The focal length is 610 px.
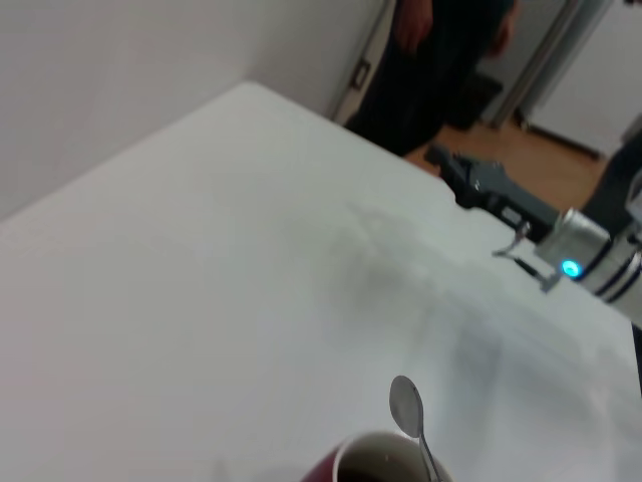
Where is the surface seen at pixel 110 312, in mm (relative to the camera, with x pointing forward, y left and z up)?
(462, 153, -52)

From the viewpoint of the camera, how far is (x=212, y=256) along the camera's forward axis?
0.553 meters

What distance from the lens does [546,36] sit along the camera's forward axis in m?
3.035

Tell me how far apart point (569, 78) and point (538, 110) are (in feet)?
0.723

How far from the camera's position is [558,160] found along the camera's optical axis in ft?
11.309

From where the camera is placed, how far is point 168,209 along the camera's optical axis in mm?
579

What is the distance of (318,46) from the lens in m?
1.111

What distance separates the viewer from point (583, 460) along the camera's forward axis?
0.538 meters

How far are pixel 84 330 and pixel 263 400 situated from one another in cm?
13.8

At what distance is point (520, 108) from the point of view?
340.8 centimetres

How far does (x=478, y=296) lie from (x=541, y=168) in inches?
111.32

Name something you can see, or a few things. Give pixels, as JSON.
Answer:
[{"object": "spoon", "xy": [405, 407]}, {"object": "person", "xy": [441, 60]}]

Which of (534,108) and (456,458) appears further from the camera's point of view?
(534,108)

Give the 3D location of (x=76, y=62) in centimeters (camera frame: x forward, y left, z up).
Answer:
(46.2, 17.8, 13.6)

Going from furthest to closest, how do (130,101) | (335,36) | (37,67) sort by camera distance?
(335,36), (130,101), (37,67)

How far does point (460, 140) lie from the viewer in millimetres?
3175

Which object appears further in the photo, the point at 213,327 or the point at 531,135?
the point at 531,135

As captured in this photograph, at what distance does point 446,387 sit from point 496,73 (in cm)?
291.2
